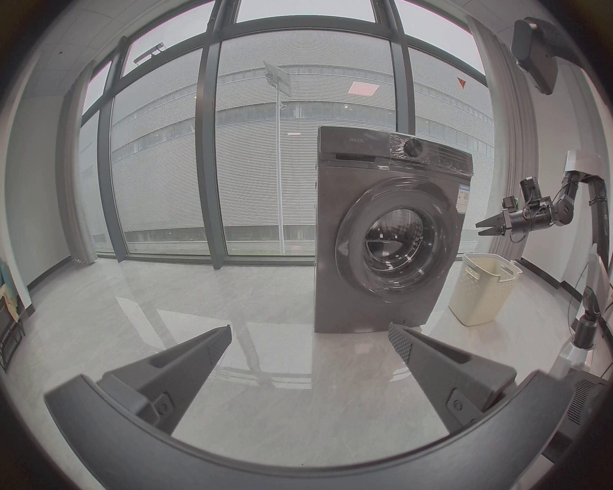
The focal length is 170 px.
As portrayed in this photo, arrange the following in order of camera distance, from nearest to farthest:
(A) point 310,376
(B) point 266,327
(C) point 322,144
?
(C) point 322,144 → (A) point 310,376 → (B) point 266,327

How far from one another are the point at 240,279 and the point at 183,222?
78.5 centimetres

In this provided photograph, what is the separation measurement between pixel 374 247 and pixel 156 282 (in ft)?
5.133

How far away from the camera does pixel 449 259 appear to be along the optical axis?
21.69 inches

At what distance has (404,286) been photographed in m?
0.604

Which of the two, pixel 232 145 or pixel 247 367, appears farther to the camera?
pixel 232 145

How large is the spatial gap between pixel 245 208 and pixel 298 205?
42.9 centimetres

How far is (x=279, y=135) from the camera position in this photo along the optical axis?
41.49 inches

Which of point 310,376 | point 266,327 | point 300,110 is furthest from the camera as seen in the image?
point 300,110

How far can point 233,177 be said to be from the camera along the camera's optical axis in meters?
1.166

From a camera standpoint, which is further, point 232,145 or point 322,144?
point 232,145

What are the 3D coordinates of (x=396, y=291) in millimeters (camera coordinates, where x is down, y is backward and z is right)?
(197, -613, 371)

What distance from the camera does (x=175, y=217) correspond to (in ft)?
4.145

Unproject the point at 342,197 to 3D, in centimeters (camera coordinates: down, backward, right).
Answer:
(-14.3, -49.0, 11.2)

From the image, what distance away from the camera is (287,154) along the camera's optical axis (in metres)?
1.110

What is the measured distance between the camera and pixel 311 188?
120.2cm

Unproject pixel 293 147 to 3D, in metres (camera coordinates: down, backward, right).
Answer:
(-0.693, -1.090, -0.090)

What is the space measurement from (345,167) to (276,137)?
2.879 ft

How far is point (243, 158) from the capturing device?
1116 mm

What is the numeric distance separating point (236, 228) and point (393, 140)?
1.259 meters

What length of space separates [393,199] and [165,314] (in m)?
1.278

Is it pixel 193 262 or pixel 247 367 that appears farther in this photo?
pixel 193 262

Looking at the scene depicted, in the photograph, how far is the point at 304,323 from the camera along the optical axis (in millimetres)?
789
